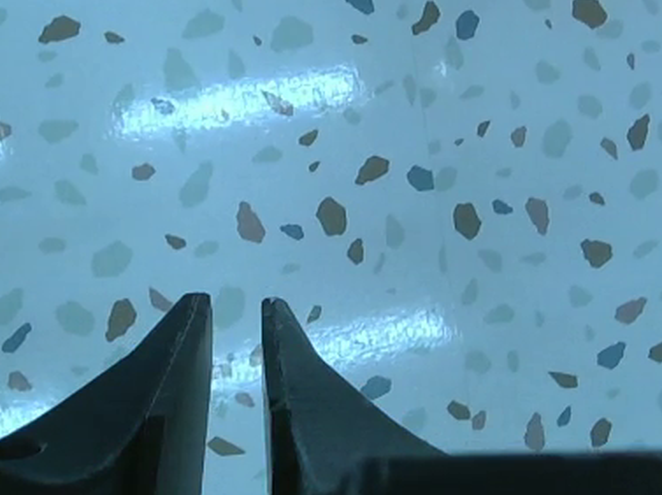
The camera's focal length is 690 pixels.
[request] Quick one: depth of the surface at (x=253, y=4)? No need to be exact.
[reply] Roughly 31 cm from the viewpoint.
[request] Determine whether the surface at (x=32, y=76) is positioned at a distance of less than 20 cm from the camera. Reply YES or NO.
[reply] NO.
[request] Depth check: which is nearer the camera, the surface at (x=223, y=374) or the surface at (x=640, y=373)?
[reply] The surface at (x=223, y=374) is closer.
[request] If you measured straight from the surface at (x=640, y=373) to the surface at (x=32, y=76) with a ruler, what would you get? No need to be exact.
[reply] Straight line: 35 cm.
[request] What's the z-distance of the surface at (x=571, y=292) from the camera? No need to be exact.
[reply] Maybe 38 cm.
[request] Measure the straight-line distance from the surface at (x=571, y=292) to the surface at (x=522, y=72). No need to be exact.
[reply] Somewhere around 12 cm.
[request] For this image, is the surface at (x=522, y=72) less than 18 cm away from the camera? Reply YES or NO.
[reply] NO.
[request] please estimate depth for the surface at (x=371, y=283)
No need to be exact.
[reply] About 34 cm.
